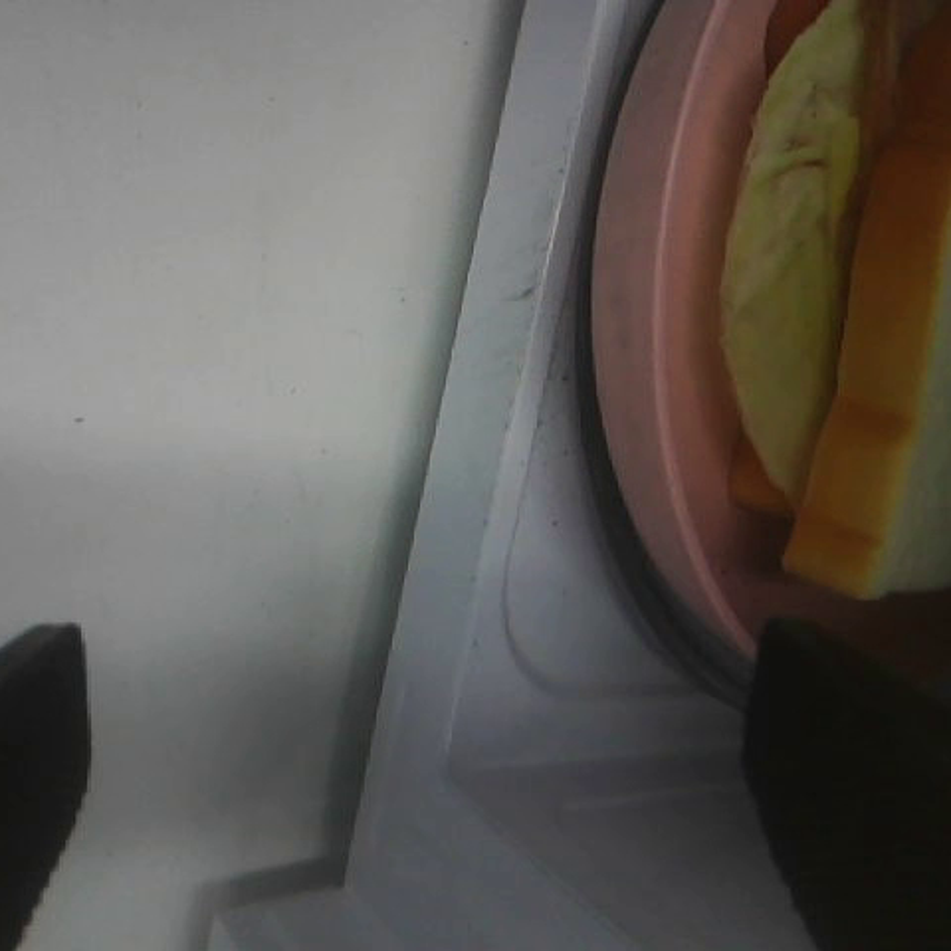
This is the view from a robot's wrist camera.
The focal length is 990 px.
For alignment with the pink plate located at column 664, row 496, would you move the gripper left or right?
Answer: right
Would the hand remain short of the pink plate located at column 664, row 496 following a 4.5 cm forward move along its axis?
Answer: yes
